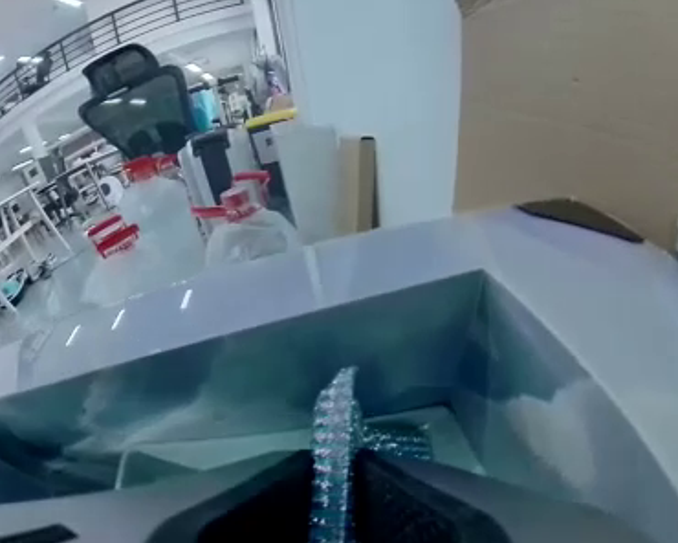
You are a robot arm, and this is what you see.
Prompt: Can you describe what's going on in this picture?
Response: A dark gripper is holding a shiny, bumpy, translucent strip over a recessed basin with a pale rim. Behind it are large clear plastic jugs with red caps and handles, a mesh-backed office chair and a sheet of cardboard. Further back is a bright, open room with tables and an upper-level railing.

Prompt: Guess how far the point at (174, 224) is from the lens. Report lengths in centimeters. Tell me briefly.
Response: It's about 90.5 centimetres away.

Prompt: Checking: how far is the sink floor near (180, 424) from my camera right now? Report lengths in centimeters. Tell me briefly.
Response: Its depth is about 11.1 centimetres.

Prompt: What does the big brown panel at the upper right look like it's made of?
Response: Cardboard

Prompt: What's the camera's distance to the point at (143, 138)? Report lengths in centimeters. Tell me briefly.
Response: That's 117.7 centimetres.

Prompt: How far is the point at (255, 145) from where the picture was taken? Report lengths in centimeters. Tell me briefly.
Response: The depth is 183.3 centimetres.

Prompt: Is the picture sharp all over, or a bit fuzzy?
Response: A bit fuzzy

